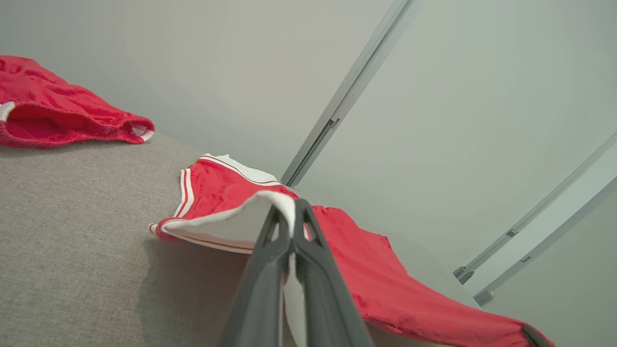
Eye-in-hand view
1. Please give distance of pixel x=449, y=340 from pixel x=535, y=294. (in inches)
Roughly 44.9 in.
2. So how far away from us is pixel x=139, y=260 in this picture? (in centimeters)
Depth: 22.4 cm.
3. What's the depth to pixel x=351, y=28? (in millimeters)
It's about 691 mm away.
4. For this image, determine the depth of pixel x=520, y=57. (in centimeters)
Pixel x=520, y=57 sits about 82.0 cm away.
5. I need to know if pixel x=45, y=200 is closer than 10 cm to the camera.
no
